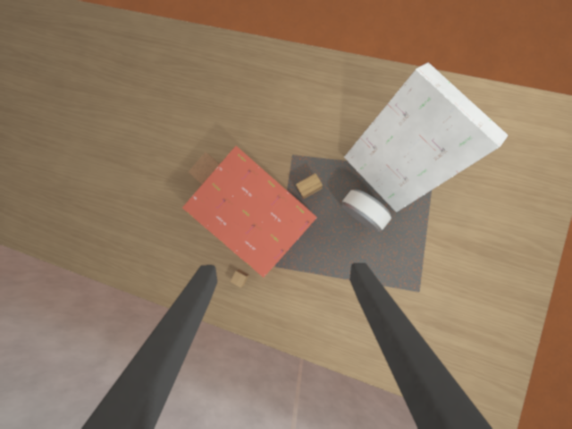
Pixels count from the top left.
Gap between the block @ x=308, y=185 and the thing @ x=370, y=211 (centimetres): 4.8
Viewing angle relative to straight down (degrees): 8
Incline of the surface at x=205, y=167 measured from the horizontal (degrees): 0
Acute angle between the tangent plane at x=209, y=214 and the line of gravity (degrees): 79
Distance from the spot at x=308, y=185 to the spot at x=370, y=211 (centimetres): 12.5
